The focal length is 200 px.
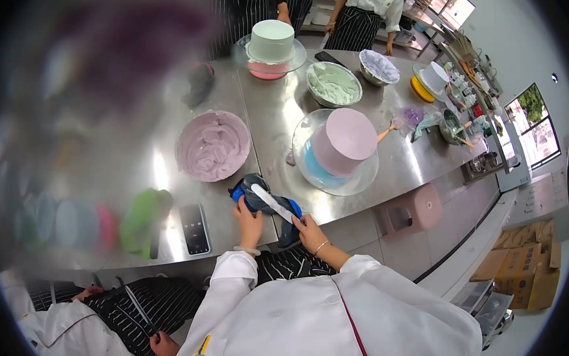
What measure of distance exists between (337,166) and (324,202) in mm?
133

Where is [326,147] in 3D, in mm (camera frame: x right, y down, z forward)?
(125, -90, 579)

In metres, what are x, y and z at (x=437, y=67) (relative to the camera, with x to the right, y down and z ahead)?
(0.900, -0.642, 0.756)

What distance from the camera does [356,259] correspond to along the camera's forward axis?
1.411ft

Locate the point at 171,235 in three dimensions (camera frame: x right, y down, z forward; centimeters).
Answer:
(-34.8, 17.9, 52.0)

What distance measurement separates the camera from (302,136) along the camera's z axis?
594 mm

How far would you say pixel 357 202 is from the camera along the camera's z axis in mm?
660

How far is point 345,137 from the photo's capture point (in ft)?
1.625

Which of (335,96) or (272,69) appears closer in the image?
(272,69)

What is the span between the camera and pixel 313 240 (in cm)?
52.3

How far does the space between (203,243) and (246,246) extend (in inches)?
6.53

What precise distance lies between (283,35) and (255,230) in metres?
0.662

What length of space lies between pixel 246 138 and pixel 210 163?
0.473ft

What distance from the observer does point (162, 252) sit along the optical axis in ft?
1.660

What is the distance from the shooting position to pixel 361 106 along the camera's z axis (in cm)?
80.6

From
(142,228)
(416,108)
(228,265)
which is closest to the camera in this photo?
(228,265)

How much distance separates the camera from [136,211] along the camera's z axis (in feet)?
1.721

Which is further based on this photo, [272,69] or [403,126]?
[403,126]

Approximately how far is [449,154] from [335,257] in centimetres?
99.7

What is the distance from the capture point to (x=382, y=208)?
137.2cm

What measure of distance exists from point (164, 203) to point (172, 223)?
7.2 cm

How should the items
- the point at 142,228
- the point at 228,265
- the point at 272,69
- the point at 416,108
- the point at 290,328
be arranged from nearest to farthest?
the point at 290,328
the point at 228,265
the point at 142,228
the point at 272,69
the point at 416,108
